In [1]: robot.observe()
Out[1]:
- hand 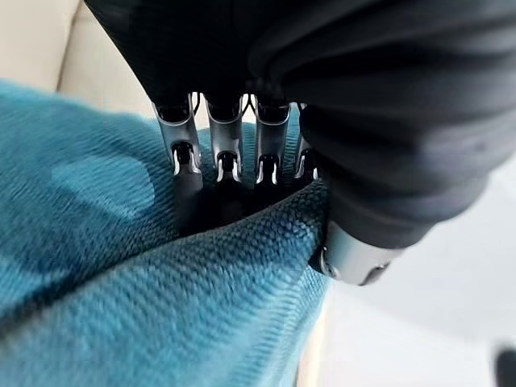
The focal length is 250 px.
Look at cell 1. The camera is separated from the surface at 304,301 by 4 inches.
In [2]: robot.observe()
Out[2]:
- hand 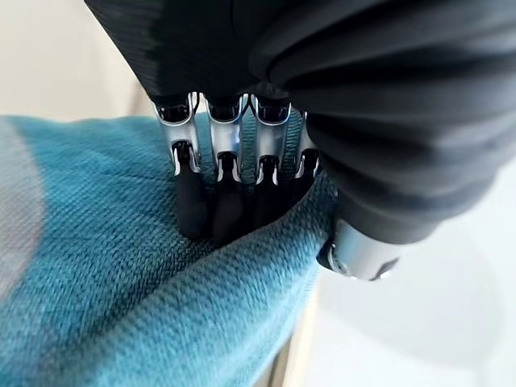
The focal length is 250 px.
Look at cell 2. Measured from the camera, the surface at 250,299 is 3 inches away.
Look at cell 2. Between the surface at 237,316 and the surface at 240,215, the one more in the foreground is the surface at 237,316.
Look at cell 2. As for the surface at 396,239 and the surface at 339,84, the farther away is the surface at 396,239.
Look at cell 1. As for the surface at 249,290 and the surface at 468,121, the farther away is the surface at 249,290.
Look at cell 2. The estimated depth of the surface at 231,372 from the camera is 3 inches.
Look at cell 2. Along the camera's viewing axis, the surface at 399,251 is 3 inches out.
